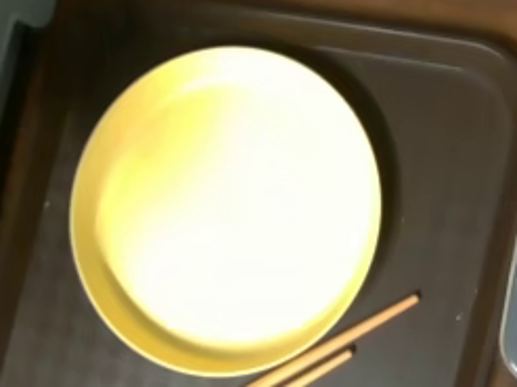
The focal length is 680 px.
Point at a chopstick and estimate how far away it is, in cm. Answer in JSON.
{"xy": [327, 348], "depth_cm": 37.9}
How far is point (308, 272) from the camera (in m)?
0.39
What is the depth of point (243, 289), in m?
0.40
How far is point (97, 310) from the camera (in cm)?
40.6
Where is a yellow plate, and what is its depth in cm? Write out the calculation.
Position in the image: (225, 206)
Edge pixels: (111, 325), (340, 96)
Span in the image = sqrt((340 - 111)^2 + (325 - 96)^2) = 324 px
Real span ≈ 19.0 cm
Distance = focal length * real span / span in the image = 680 * 19.0 / 324 = 39.9 cm
